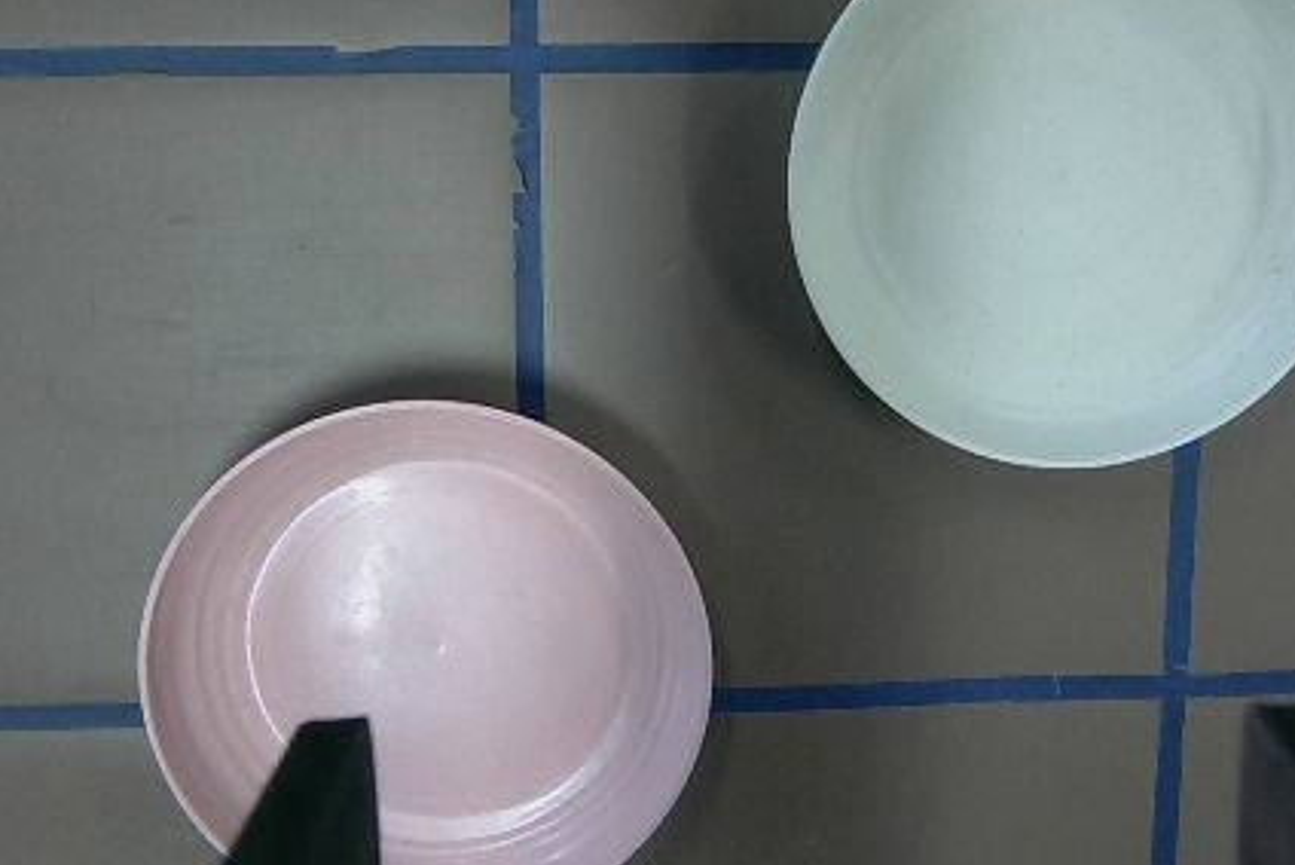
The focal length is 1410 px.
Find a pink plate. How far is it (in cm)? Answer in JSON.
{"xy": [429, 664], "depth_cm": 53.4}
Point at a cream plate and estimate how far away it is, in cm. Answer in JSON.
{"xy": [1079, 172], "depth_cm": 50.4}
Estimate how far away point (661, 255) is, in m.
0.511
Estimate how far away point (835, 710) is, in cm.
54.4
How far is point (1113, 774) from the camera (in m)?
0.552
